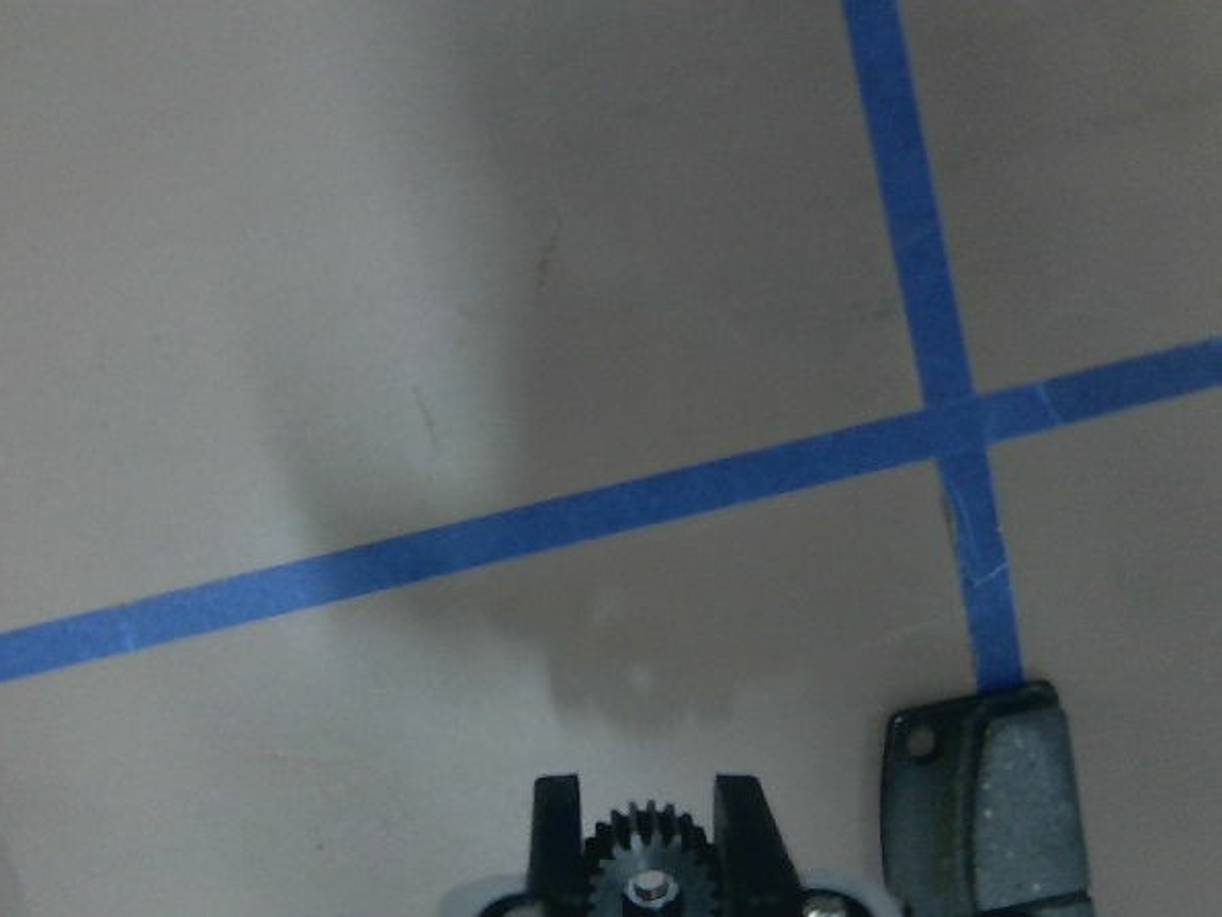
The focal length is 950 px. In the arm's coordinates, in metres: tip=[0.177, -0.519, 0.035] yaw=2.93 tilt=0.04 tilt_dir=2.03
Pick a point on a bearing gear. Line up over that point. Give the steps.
Bearing gear: pixel (651, 860)
Going straight down, the gripper lands at: (646, 835)
Error right in the picture: about 0.000 m
Error up in the picture: about 0.002 m
Picture right, in the arm's axes = (cos(yaw), sin(yaw)) = (cos(2.93), sin(2.93)) = (-0.978, 0.210)
Picture up, in the arm's axes = (-sin(yaw), cos(yaw)) = (-0.210, -0.978)
Move = error right * picture right + error up * picture up = 0.000 * (-0.978, 0.210) + 0.002 * (-0.210, -0.978) = (0.000, -0.002) m
Goal = tip + move = (0.177, -0.519) + (0.000, -0.002) = (0.177, -0.521) m
Length of the move = sqrt(0.000^2 + (-0.002)^2) = 0.002 m
Already lined up (within 0.02 m)? 0.002 < 0.02, so yes
